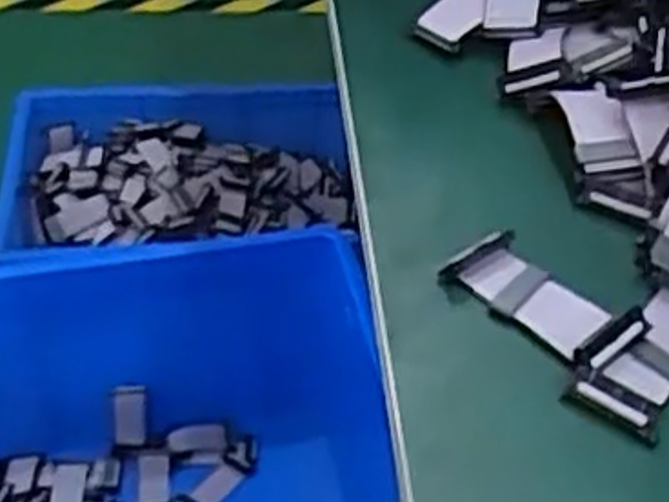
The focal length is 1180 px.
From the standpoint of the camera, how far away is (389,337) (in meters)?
0.538

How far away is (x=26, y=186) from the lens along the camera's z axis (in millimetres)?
1684

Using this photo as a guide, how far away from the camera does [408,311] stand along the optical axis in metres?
0.557

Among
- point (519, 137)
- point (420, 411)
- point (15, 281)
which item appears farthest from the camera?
point (15, 281)

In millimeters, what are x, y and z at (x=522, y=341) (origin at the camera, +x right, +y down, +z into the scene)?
(87, 42, 544)

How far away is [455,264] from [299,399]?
88.3 cm

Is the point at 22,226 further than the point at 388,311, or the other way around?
the point at 22,226

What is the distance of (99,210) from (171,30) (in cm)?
92.6

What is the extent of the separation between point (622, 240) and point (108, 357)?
914 mm

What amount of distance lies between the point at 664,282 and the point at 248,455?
3.134 feet

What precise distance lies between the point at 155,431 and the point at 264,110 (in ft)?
1.733

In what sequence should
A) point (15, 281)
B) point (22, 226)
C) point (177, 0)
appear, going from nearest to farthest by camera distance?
1. point (15, 281)
2. point (22, 226)
3. point (177, 0)

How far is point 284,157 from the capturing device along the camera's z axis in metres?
1.738

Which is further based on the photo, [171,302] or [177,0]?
[177,0]

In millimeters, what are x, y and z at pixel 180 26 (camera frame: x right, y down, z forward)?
(-321, -472, 2496)

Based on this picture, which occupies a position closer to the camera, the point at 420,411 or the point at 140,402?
the point at 420,411

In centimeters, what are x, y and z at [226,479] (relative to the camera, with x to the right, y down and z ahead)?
(-12.5, 26.8, 144.5)

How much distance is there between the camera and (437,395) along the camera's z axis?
20.61 inches

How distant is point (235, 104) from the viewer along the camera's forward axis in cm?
175.4

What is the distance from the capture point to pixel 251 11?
2436 millimetres

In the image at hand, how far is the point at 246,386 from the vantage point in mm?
1425

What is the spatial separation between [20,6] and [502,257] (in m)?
2.072

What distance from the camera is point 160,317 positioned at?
54.60 inches
